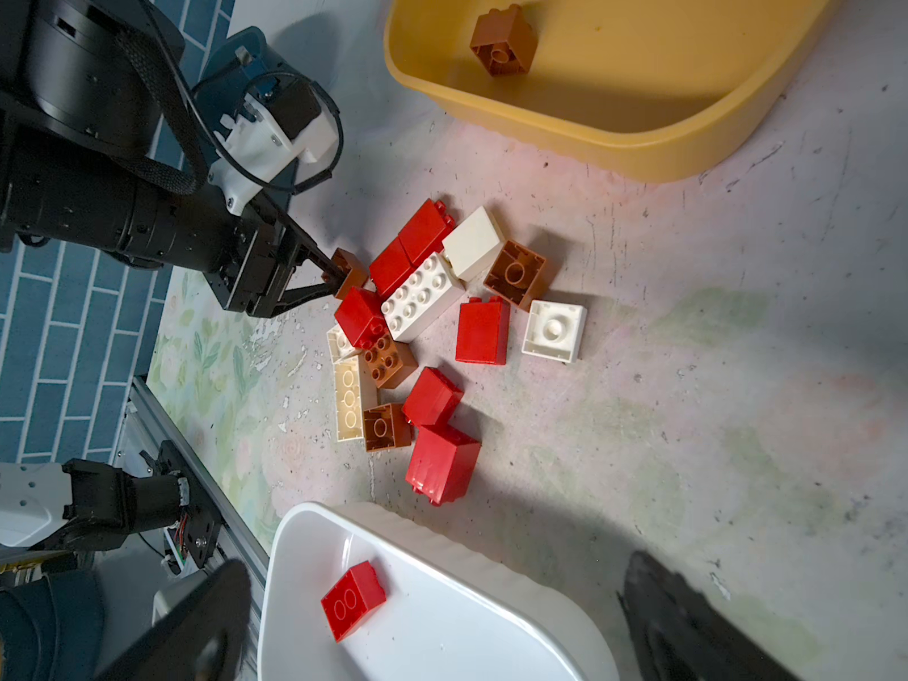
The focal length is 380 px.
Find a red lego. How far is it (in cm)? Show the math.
Location: (354, 597)
Edges: (328, 622), (377, 576)
Size in the image = √((377 − 328)² + (622 − 576)²) = 67 px
True size ≈ 5.4 cm
Depth = focal length × true size / size in the image = 380 × 5.4 / 67 = 30.6 cm
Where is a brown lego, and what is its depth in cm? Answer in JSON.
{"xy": [502, 43], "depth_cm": 25.5}
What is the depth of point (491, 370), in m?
0.27
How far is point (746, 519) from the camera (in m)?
0.18
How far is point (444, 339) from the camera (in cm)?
29.6
